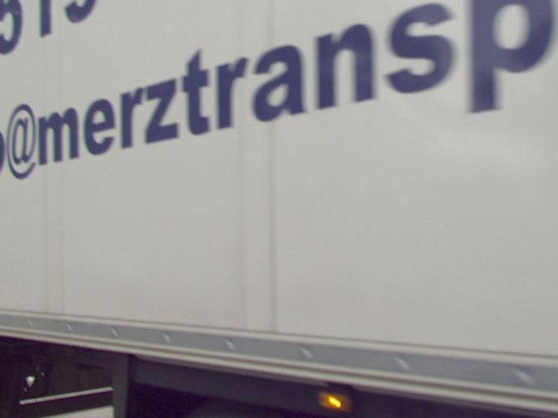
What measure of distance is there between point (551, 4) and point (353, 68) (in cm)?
47

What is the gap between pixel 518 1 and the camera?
153cm

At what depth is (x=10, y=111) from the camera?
3316mm

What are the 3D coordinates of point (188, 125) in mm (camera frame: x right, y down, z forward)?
(-262, -239, 2205)

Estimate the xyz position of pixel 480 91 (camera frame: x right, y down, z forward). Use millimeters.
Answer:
(417, -235, 1503)

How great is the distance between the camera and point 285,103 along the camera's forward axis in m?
2.16

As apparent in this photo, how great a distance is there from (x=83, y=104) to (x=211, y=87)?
27.5 inches

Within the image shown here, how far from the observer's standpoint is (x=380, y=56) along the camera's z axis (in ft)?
6.01

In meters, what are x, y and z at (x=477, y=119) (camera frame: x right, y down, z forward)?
(0.41, -0.18, 1.48)

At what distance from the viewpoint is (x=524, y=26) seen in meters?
1.41

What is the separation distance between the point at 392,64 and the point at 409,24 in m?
0.10

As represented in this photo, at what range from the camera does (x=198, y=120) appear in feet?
6.85

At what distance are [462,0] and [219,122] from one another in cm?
98

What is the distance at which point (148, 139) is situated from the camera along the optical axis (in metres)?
2.62

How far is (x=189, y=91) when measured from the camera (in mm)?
2185

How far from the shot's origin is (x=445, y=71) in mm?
1677
